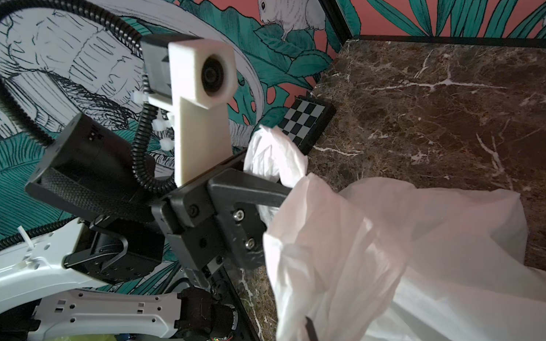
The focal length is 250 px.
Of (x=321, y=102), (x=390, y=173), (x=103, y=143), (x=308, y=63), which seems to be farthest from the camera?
(x=308, y=63)

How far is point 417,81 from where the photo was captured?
527 mm

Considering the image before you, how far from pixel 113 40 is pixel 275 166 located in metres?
0.543

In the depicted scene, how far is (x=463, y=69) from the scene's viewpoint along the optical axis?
468 mm

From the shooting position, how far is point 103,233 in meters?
0.218

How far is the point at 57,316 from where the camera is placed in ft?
1.155

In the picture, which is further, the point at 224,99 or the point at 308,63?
the point at 308,63

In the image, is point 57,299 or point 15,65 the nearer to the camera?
point 57,299

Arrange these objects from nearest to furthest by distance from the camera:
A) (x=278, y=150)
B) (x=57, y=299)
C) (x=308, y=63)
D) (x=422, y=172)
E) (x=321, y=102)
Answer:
1. (x=278, y=150)
2. (x=57, y=299)
3. (x=422, y=172)
4. (x=321, y=102)
5. (x=308, y=63)

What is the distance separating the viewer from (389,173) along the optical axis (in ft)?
1.546

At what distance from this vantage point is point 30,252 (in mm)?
263

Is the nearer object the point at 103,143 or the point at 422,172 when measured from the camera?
the point at 103,143

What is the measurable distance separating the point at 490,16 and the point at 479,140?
0.245 m

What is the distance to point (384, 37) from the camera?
67.7 centimetres

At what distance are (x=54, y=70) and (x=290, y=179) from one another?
1.890ft

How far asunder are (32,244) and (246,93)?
54.4cm

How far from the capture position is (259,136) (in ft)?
0.532

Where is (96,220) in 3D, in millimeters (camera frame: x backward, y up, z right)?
(-208, -38, -140)

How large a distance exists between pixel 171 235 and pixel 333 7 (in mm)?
781

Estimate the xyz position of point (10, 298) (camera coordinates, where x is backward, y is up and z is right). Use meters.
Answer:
(-0.268, -0.124, -0.270)

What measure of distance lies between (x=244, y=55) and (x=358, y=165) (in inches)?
15.68

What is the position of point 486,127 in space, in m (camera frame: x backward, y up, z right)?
(-0.395, 0.067, 0.361)

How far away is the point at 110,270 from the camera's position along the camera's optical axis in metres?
0.242
